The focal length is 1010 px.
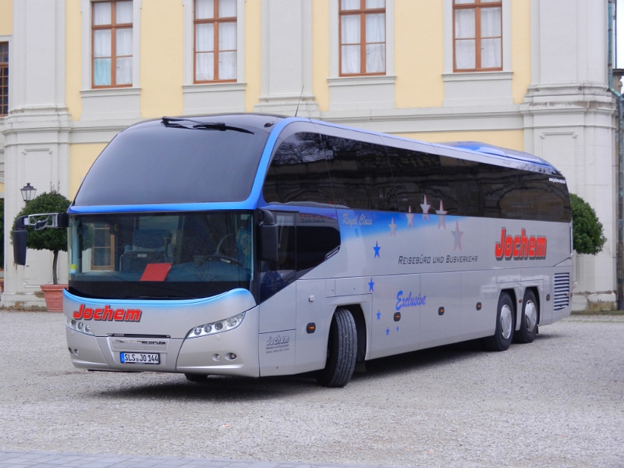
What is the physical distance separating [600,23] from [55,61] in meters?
14.8

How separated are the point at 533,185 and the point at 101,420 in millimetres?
10744

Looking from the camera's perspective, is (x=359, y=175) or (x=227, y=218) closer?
(x=227, y=218)

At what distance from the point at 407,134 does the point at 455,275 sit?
11.9 m

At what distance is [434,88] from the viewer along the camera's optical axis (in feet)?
85.8

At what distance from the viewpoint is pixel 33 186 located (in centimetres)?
2822

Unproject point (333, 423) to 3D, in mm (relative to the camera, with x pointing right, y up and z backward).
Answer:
(193, -1701, -9078)

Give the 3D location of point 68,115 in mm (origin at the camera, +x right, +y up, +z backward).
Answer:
(-6799, 3296, -28156)

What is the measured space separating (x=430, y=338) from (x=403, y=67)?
1364cm

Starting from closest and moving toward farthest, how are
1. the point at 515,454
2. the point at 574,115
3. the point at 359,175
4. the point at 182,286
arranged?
the point at 515,454, the point at 182,286, the point at 359,175, the point at 574,115

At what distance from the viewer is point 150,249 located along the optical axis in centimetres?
1059

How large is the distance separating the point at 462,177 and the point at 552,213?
4143mm

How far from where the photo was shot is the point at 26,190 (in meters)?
27.0

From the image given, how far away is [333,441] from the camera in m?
8.16

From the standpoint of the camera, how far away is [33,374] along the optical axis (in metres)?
13.3

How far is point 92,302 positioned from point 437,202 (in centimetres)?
549

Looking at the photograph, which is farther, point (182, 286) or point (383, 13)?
point (383, 13)

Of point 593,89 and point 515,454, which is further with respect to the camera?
point 593,89

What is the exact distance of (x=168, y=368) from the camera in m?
10.4

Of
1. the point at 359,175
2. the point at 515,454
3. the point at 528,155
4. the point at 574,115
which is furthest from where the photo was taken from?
the point at 574,115

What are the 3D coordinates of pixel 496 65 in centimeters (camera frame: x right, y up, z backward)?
(474, 432, -2595)

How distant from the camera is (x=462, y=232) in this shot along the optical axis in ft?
49.2

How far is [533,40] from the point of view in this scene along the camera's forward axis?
1004 inches
